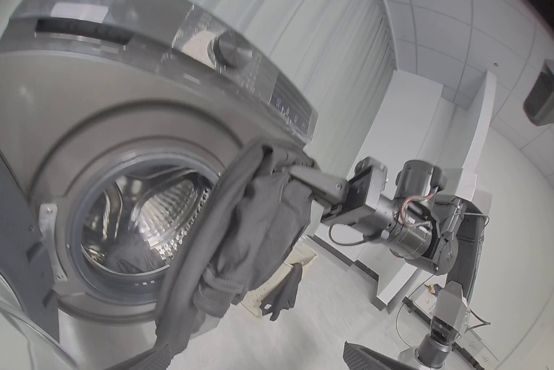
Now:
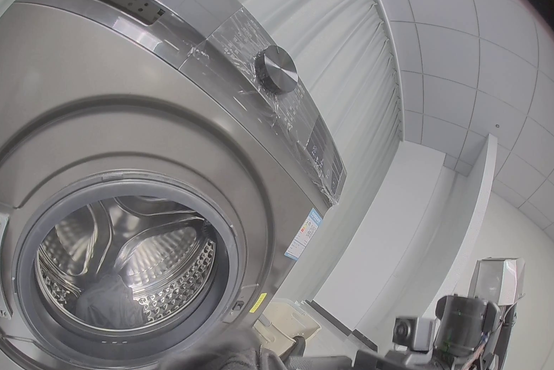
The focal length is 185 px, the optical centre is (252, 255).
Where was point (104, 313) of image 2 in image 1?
[131, 263]
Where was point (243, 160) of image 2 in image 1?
[218, 124]
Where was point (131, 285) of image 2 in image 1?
[146, 239]
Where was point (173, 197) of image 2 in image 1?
[171, 162]
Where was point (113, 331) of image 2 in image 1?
[143, 274]
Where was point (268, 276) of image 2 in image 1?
hidden
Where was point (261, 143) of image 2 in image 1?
[229, 108]
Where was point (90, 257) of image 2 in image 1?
[107, 225]
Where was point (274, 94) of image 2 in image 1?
[233, 69]
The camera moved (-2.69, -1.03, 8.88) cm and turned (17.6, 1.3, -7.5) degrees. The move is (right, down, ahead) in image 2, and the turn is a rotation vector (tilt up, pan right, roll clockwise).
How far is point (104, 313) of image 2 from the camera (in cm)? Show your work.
Match in image 1: (131, 263)
Lens distortion: too large to triangulate
Depth by eye ≈ 29.3 cm
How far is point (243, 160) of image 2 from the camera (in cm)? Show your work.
Match in image 1: (218, 124)
Lens distortion: too large to triangulate
Depth by eye ≈ 20.7 cm
